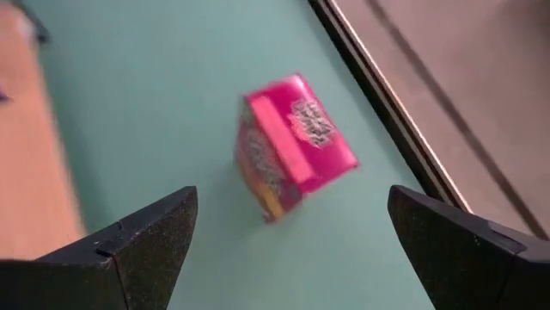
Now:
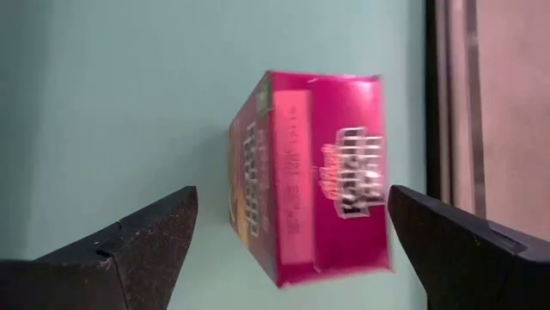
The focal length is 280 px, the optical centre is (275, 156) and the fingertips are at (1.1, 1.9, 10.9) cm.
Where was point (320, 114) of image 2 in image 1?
[279, 103]
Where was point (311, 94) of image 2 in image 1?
[270, 97]
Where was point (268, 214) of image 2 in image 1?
[279, 168]
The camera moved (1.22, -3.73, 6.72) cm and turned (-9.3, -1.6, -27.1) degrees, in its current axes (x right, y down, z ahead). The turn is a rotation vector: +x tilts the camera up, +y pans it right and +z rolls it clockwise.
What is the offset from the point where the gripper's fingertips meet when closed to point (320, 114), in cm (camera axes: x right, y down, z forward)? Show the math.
In image 1: (279, 103)
Lens distortion: small
Corrected for the turn = (279, 103) rotated by (9.3, 1.6, 27.1) degrees = (323, 66)
Shift in y = 66 - 114 = -48 px
Pixels from centre = 66 - 156 = -90 px
Depth = (focal length * move down - pixels from centre * move ahead) / shift = (280 * (-3.73) - (-90) * 6.72) / (-48) = (-1044.4 - (-604.8)) / (-48) = -439.6 / (-48) = 9.2 cm
Right of the camera = (x - centre x) * depth / focal length = (320 - 275) * 9.2 / 280 = 1.5 cm
Down from the camera = (y - centre y) * depth / focal length = (114 - 156) * 9.2 / 280 = -1.4 cm
From the fingertips = (right, down, depth) - fingertips = (1.5, -1.4, 9.2) - (1.1, 1.9, 10.9) = (0.4, -3.3, -1.7) cm
Is that point where the fingertips would close? no
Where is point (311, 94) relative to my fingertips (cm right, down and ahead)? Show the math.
In image 1: (270, 97)
Lens distortion: small
Corrected for the turn = (270, 97) rotated by (9.3, 1.6, 27.1) degrees = (317, 55)
Shift in y = 55 - 94 = -39 px
Pixels from centre = 55 - 156 = -101 px
Depth = (focal length * move down - pixels from centre * move ahead) / shift = (280 * (-3.73) - (-101) * 6.72) / (-39) = (-1044.4 - (-678.72)) / (-39) = -365.68 / (-39) = 9.4 cm
Right of the camera = (x - centre x) * depth / focal length = (311 - 275) * 9.4 / 280 = 1.2 cm
Down from the camera = (y - centre y) * depth / focal length = (94 - 156) * 9.4 / 280 = -2.1 cm
From the fingertips = (right, down, depth) - fingertips = (1.2, -2.1, 9.4) - (1.1, 1.9, 10.9) = (0.1, -4.0, -1.5) cm
Is that point where the fingertips would close? no
